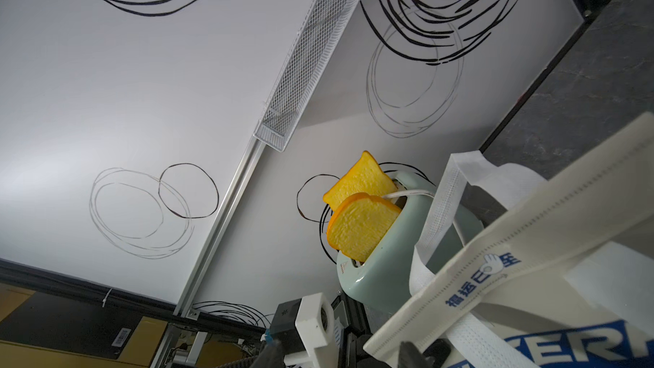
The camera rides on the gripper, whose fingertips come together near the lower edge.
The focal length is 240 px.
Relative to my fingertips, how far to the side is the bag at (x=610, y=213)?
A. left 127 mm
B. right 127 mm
B.
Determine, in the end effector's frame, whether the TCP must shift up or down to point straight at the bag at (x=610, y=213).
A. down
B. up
B.
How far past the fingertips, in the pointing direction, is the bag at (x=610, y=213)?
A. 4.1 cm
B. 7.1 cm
A.
